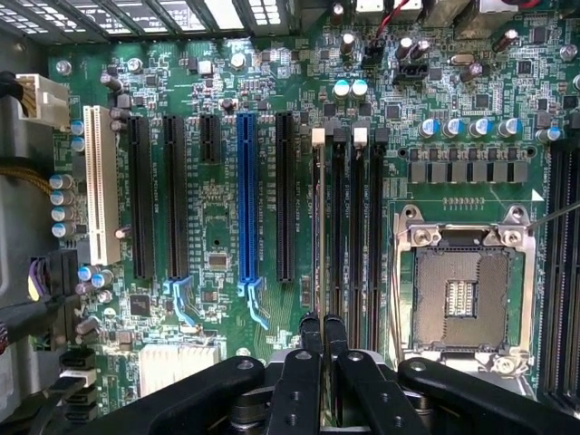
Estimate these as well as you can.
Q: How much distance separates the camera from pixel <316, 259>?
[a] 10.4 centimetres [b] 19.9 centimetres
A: b
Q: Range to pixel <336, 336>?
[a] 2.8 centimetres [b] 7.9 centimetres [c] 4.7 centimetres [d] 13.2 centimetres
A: d
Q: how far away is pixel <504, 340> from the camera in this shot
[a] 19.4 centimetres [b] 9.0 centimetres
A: a
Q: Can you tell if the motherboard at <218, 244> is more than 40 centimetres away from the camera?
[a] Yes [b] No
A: b
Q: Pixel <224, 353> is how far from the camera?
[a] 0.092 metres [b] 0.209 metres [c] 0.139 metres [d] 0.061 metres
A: b
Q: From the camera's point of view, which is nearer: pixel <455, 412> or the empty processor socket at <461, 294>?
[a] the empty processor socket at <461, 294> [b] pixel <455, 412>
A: b
